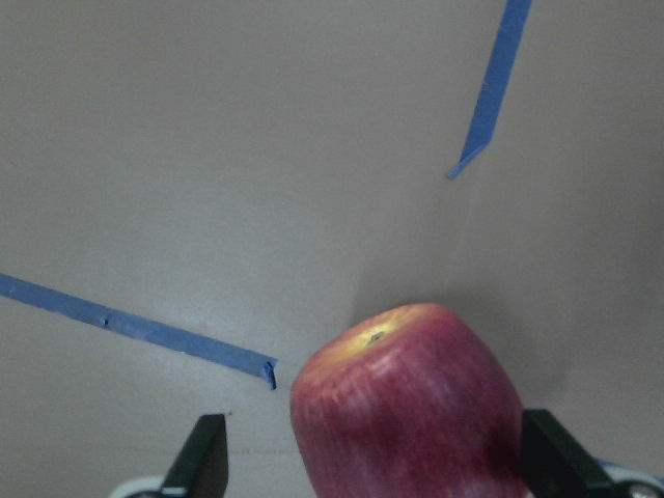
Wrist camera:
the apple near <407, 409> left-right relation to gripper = right
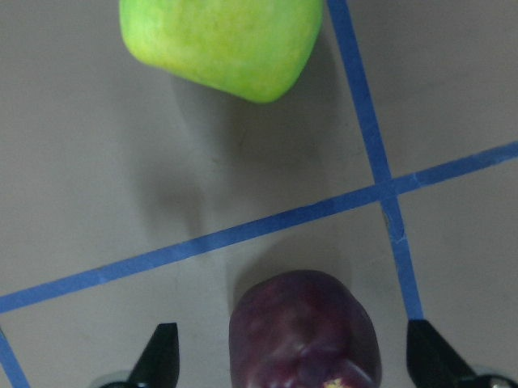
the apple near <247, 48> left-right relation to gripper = left
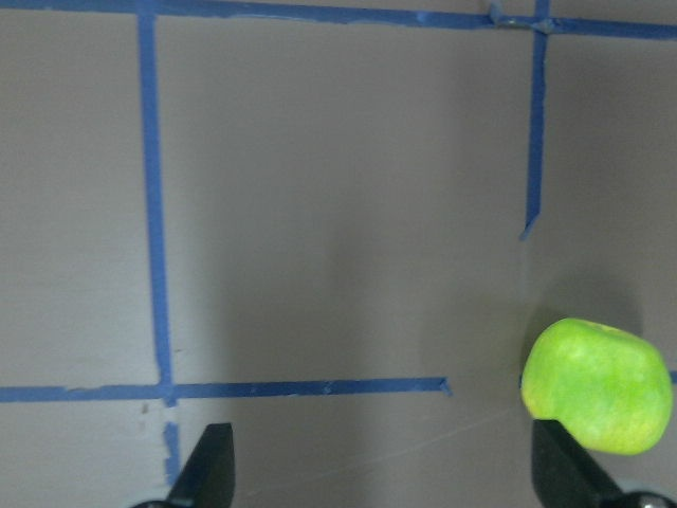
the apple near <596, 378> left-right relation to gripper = right
